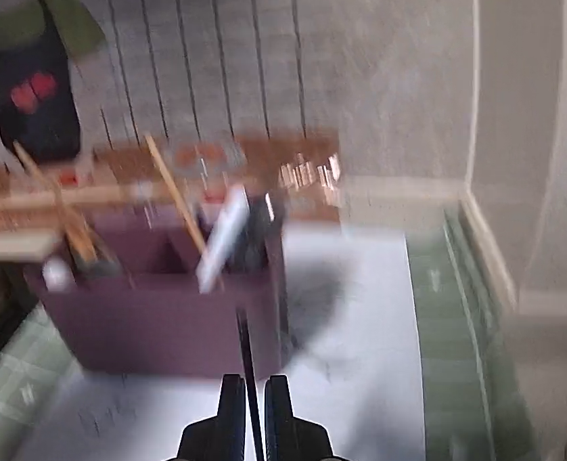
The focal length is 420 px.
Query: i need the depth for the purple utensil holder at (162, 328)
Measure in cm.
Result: 27.0
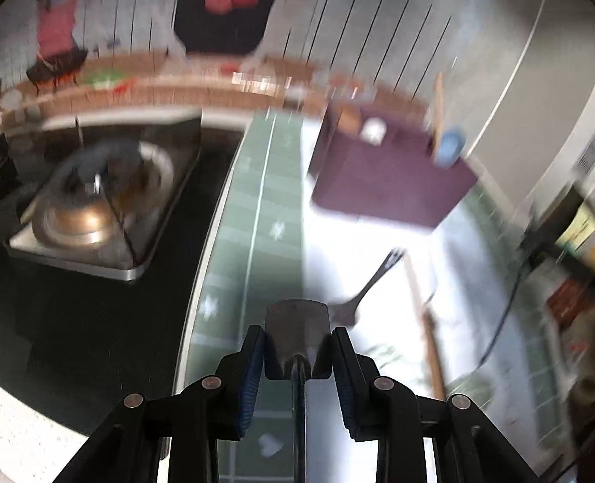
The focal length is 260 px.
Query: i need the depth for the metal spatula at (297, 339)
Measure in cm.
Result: 11.3
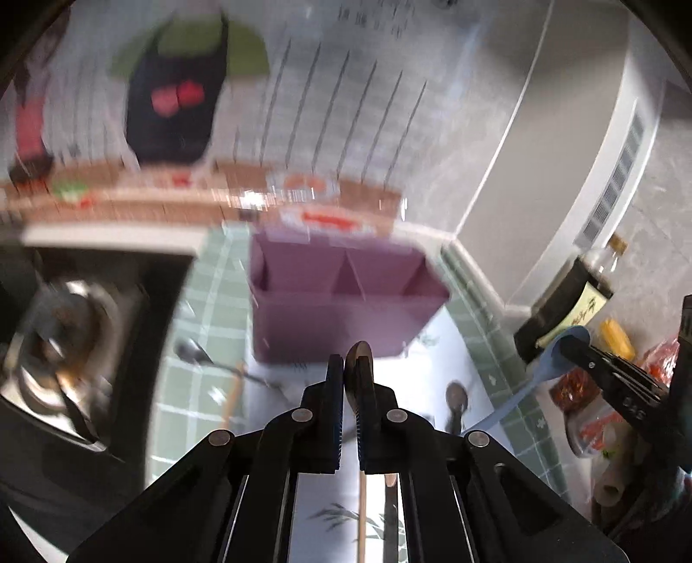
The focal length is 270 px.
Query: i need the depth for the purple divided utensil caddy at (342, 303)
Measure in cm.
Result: 20.4
